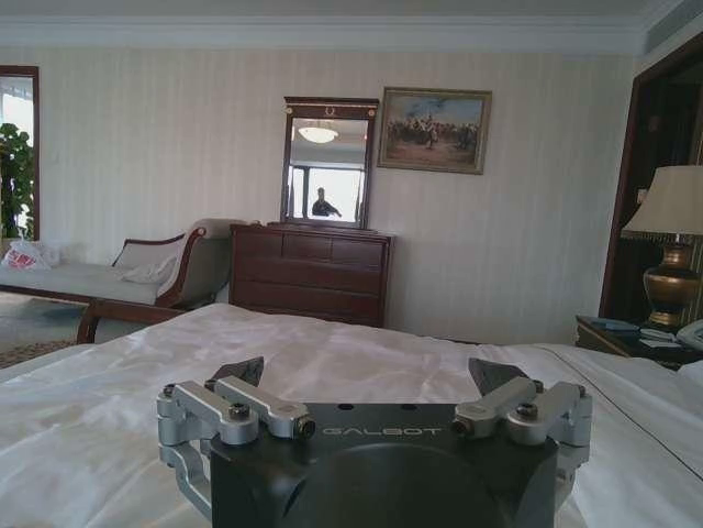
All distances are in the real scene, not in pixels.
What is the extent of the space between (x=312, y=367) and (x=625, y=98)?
10.464 ft

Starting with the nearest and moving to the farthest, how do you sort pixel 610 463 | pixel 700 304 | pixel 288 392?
pixel 610 463 < pixel 288 392 < pixel 700 304

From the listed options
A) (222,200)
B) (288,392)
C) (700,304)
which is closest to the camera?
(288,392)

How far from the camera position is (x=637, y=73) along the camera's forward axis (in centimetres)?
296.4

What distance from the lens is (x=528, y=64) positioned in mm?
3119

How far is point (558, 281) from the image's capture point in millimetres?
3223

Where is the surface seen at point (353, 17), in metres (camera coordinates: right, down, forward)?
(0.054, -1.888, 3.243)

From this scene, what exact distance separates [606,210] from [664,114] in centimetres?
69.8

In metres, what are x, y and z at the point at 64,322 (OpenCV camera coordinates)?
(-2.188, 0.442, 3.311)

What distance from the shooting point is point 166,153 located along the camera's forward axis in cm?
367.8

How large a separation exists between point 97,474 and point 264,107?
3333 mm

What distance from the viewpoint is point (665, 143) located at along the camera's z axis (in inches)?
112.46

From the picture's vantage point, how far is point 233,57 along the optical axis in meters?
3.497

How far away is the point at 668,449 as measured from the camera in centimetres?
67.5

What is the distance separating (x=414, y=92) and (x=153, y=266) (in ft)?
7.714

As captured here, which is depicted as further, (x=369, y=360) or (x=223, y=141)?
(x=223, y=141)

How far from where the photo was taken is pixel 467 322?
338.2 cm

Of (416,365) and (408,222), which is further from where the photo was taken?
(408,222)

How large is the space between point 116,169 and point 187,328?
310.9cm

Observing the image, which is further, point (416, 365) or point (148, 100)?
point (148, 100)

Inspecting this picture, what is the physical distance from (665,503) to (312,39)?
3565 mm

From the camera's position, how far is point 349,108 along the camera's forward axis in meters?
3.312

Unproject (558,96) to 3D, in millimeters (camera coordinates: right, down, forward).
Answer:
(1546, -1234, 3103)
